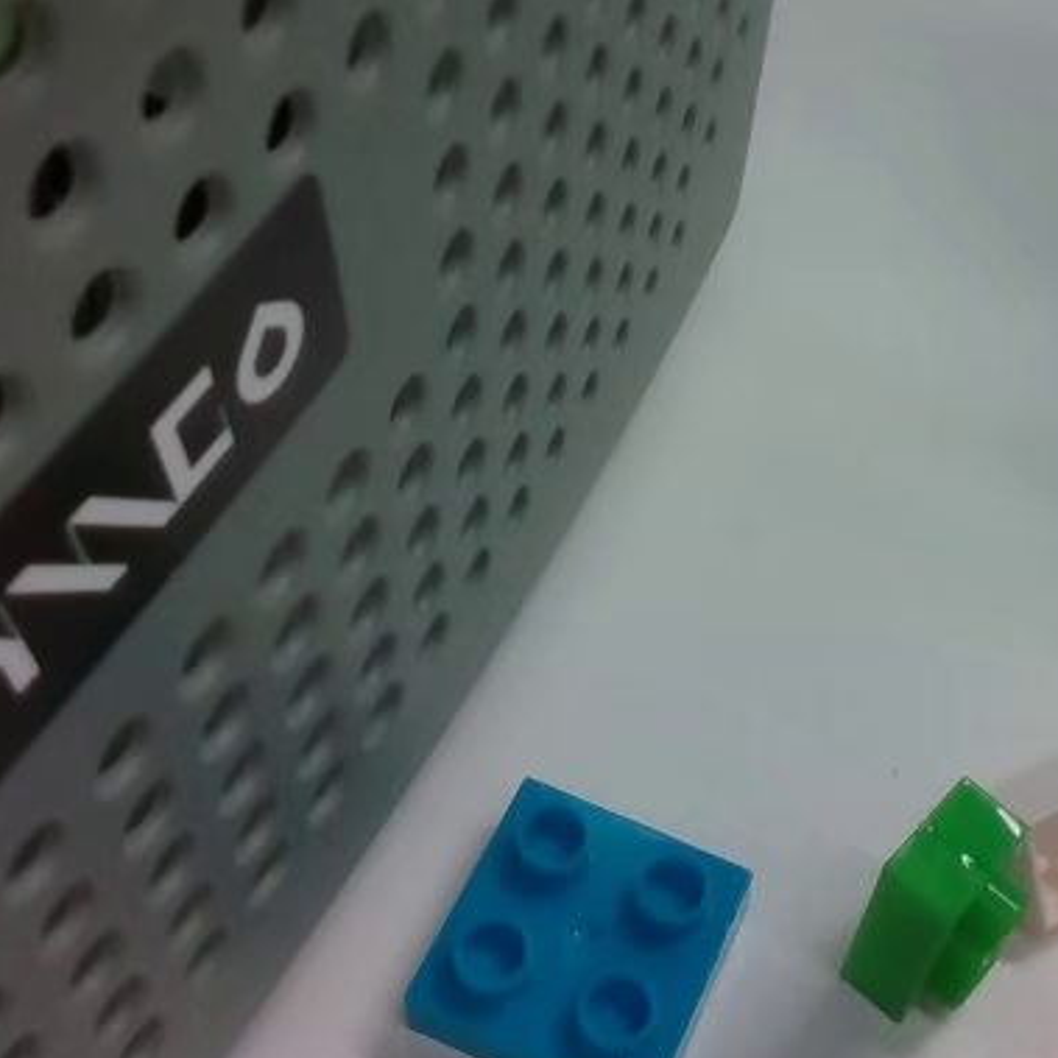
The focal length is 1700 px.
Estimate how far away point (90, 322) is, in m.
0.11
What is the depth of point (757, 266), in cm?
28.4
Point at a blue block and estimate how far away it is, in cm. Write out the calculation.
Location: (582, 930)
Edge pixels: (457, 899), (703, 1005)
Size in pixels = sqrt((703 - 457)^2 + (1005 - 899)^2) = 268 px
Real size: about 3.1 cm
Distance from the camera = focal length * real size / size in pixels = 1700 * 3.1 / 268 = 19.7 cm
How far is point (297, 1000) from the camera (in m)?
0.20
